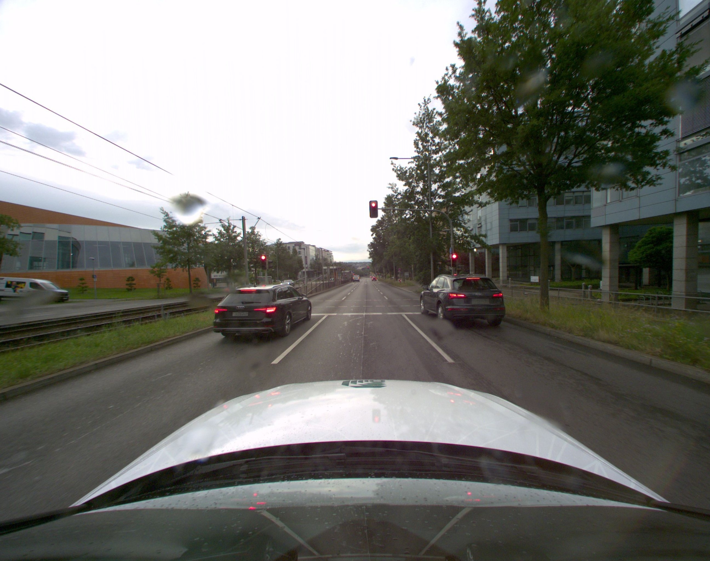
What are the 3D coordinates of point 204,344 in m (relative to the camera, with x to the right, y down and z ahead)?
(-3.79, 1.57, 6.47)

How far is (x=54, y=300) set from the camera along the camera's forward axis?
87.6 ft

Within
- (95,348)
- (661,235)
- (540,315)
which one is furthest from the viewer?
(661,235)

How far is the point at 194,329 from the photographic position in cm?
778

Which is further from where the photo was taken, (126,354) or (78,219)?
(78,219)

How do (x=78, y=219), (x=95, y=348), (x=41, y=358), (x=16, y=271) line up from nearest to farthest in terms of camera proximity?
(x=41, y=358) < (x=95, y=348) < (x=16, y=271) < (x=78, y=219)

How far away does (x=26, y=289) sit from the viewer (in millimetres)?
25960

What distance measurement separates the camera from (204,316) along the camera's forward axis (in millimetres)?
9985

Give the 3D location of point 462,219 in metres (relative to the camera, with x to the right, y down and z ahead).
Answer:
(10.11, -5.82, 26.15)

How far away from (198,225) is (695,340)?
45408 millimetres

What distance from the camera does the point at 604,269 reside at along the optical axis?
21.2 metres

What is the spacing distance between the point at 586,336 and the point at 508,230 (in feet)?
119

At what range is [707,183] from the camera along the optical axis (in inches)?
570

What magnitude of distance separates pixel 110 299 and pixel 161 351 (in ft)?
121

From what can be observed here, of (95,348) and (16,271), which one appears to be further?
(16,271)

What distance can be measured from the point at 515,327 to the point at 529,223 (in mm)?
36126

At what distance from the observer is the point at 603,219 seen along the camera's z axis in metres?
20.5

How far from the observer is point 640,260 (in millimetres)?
23726

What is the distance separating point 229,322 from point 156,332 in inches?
91.9

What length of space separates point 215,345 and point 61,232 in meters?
55.8

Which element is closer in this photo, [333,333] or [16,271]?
[333,333]

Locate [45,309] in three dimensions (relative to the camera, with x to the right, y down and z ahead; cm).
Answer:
(-2498, 243, 2111)

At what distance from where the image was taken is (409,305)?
14.9 meters
